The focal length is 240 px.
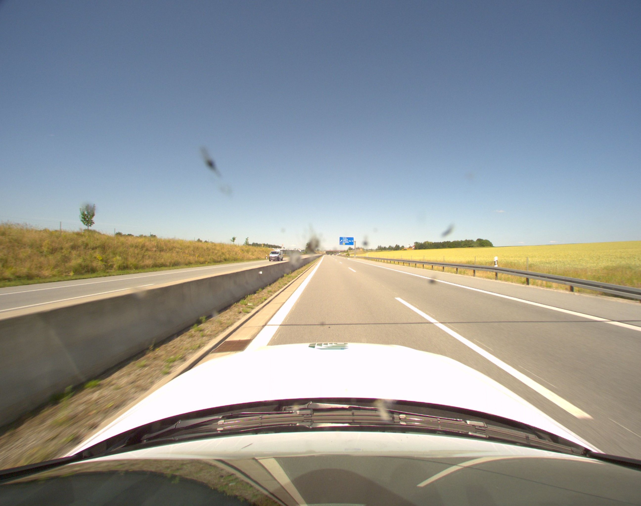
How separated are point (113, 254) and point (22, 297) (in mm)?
17966

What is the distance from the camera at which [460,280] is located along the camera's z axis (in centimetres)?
1280

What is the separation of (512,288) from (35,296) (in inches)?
699

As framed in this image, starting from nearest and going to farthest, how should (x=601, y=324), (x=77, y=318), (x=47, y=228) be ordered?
(x=77, y=318) → (x=601, y=324) → (x=47, y=228)

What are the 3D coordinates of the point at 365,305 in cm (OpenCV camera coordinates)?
(117, 154, 696)

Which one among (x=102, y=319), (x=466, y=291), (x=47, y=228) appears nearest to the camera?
(x=102, y=319)

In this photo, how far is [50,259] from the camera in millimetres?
16938

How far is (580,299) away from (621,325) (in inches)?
126

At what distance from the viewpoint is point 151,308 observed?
4084 millimetres

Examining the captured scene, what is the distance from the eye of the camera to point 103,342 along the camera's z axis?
3.12 meters

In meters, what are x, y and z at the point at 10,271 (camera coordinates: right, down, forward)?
(-18.36, 1.16, 14.01)

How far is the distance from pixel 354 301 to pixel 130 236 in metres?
34.6

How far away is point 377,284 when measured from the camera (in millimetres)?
11497

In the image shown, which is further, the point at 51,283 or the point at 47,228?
the point at 47,228

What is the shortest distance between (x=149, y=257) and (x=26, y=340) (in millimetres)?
29235

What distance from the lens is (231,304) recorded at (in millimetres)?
6877

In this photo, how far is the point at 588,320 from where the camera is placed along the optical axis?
5.24 m

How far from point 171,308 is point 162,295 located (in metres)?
0.33

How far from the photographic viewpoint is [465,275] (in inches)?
609

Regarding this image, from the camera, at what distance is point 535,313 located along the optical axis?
19.3 feet

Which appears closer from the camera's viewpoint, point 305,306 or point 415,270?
point 305,306

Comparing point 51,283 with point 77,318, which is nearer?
point 77,318

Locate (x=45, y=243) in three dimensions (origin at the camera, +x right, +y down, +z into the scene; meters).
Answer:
(-20.17, -0.54, 17.28)
